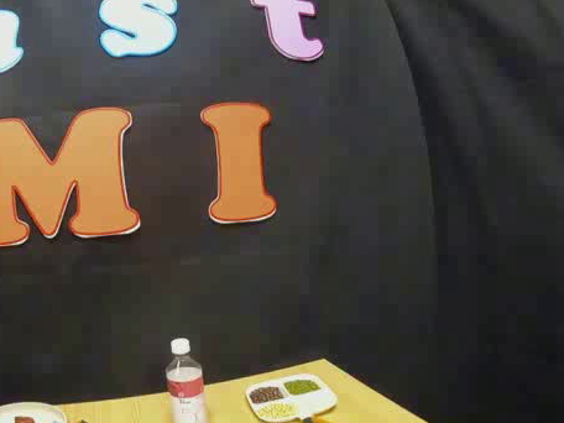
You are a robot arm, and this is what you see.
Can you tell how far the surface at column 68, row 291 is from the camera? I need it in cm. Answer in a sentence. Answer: Relative to the camera, the surface at column 68, row 291 sits at a depth of 72.8 cm.
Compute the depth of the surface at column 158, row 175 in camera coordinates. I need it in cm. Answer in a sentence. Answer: Seen from the camera, the surface at column 158, row 175 lies at a depth of 81.4 cm.
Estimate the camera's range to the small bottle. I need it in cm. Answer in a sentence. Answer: In camera coordinates, the small bottle has a depth of 53.4 cm.
